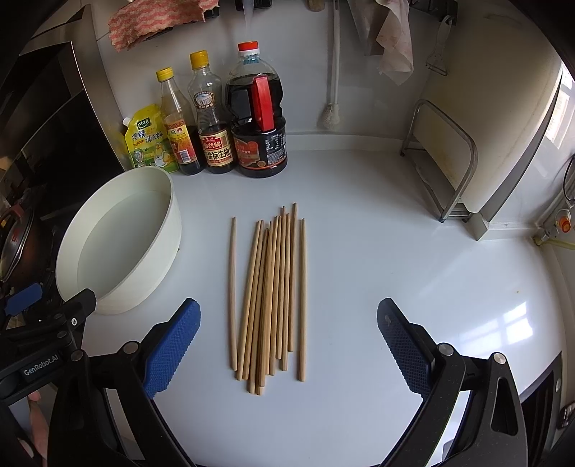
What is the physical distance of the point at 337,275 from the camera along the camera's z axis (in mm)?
302

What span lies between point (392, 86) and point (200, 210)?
1.534ft

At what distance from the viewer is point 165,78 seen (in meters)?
0.26

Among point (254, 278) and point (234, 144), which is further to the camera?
point (234, 144)

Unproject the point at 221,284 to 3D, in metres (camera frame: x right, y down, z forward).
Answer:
(-0.096, 0.056, 0.299)

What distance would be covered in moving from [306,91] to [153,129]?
0.34 meters

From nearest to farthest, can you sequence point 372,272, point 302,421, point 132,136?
point 302,421 → point 372,272 → point 132,136

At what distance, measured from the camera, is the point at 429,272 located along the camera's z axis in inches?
11.66

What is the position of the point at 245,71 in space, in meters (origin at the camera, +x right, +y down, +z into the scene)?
(-0.068, -0.270, 0.260)

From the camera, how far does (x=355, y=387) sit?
21.7cm

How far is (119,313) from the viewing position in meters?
0.27

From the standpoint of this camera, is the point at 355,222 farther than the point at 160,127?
No

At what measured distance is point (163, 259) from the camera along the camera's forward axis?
0.28 meters

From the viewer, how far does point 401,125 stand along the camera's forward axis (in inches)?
16.29

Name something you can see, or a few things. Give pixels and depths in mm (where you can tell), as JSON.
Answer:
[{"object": "dishcloth", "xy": [157, 21]}, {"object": "white countertop", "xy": [395, 269], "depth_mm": 302}]

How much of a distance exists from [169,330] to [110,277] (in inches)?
12.72

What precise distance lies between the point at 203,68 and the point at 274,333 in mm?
420

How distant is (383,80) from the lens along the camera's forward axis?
32.8 cm
